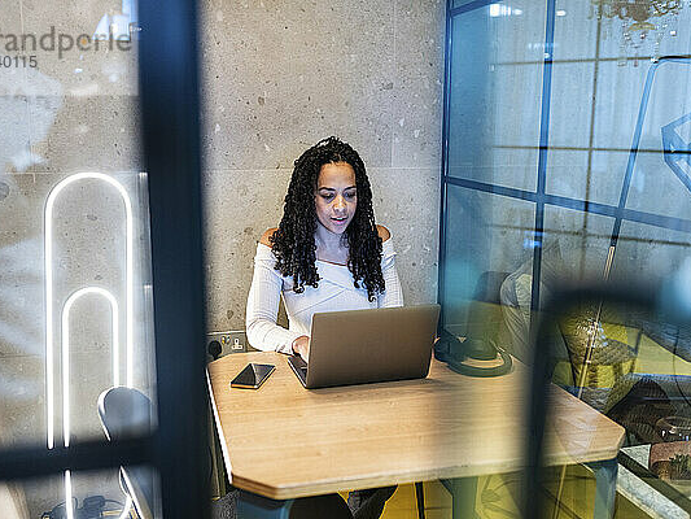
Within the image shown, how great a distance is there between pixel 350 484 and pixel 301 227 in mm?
1026

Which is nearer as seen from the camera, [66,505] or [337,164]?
[66,505]

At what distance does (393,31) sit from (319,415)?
67.1 inches

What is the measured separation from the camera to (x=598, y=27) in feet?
6.18

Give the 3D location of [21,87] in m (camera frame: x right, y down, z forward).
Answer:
(-0.48, -0.26, 1.04)

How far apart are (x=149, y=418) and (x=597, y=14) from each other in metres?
1.85

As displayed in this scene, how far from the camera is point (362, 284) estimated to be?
228cm

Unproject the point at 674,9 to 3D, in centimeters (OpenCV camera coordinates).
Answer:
(73, -56, 158)

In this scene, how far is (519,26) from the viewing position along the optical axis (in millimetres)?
2312

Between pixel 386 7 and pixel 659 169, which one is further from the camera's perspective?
pixel 386 7

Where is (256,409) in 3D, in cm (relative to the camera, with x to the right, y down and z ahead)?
(-21, 36, 167)

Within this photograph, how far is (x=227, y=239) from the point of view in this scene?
2710 mm

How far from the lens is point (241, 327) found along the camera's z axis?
2.80 meters

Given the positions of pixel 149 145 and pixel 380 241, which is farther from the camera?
pixel 380 241

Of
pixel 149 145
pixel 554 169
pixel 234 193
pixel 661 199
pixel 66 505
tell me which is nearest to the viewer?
pixel 149 145

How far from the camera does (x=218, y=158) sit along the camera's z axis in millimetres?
2645

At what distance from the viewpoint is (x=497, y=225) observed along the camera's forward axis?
2.56 meters

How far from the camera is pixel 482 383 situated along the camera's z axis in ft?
5.81

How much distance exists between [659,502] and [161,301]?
4.17 feet

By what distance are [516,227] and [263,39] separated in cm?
115

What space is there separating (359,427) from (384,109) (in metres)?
1.57

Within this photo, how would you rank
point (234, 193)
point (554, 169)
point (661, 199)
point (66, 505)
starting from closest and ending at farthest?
point (66, 505)
point (661, 199)
point (554, 169)
point (234, 193)

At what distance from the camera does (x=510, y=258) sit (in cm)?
243
